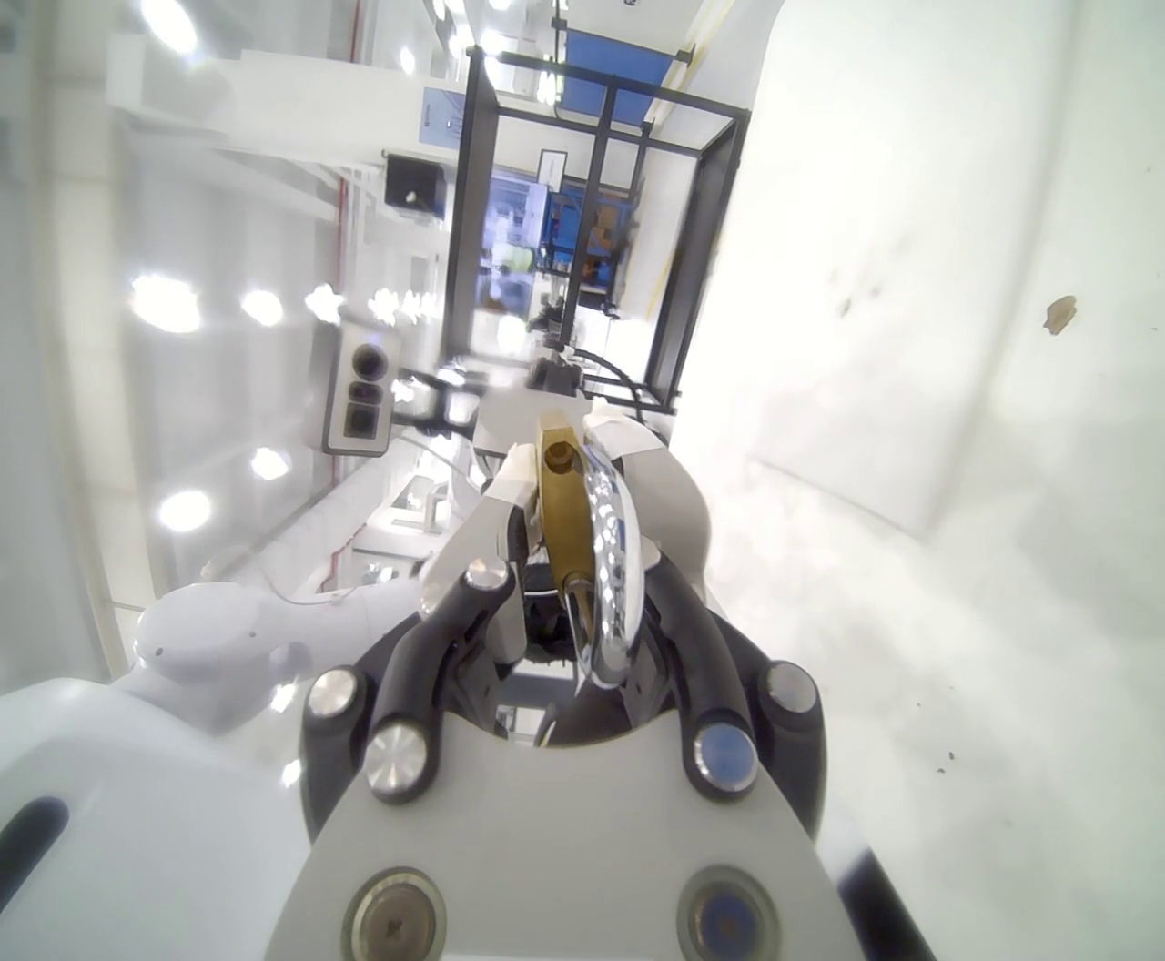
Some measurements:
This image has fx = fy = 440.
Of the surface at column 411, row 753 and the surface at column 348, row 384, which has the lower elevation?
surface at column 411, row 753

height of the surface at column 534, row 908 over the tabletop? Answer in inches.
7.0

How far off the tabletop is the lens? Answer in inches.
7.3

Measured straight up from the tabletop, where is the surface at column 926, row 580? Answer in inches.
0.0

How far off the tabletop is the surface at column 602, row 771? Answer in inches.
6.6

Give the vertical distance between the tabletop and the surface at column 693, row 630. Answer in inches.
6.0

